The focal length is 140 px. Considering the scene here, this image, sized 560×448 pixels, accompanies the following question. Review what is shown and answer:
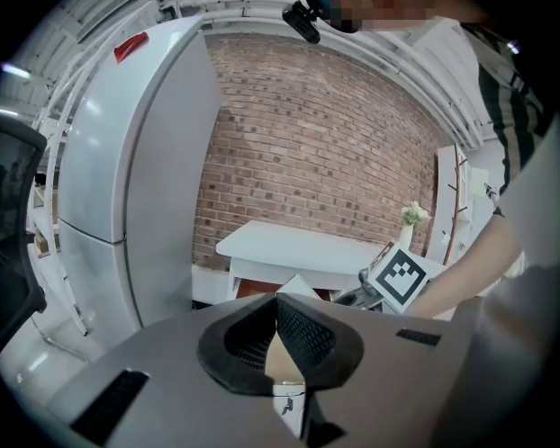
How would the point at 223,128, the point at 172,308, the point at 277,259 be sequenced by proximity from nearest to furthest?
the point at 277,259 → the point at 172,308 → the point at 223,128

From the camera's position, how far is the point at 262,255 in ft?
0.924

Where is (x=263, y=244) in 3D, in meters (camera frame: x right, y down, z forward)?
(-0.046, 0.056, 0.371)

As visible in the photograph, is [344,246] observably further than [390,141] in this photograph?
No

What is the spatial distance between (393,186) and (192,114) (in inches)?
57.22

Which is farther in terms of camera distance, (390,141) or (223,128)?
(390,141)

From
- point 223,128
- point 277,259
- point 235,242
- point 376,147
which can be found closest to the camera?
point 277,259

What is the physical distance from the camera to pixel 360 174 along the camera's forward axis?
89.9cm

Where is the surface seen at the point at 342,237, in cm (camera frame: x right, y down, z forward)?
(42.6, 9.4, 88.0)

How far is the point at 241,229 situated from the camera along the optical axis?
494 millimetres

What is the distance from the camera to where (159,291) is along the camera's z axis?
1.475ft

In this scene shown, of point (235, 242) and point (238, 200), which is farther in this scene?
point (238, 200)

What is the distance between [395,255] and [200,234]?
0.966 metres

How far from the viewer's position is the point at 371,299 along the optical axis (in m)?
0.162

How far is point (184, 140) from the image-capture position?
468 mm

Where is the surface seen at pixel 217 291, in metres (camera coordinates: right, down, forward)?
(-0.443, 0.484, 0.855)

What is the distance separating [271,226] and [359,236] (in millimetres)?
691

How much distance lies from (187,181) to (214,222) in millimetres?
320

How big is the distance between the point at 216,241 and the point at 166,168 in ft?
1.803

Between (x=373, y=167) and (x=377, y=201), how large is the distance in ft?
0.863

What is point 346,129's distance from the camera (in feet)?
2.769

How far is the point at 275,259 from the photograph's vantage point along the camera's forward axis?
0.895 feet

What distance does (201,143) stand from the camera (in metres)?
0.616
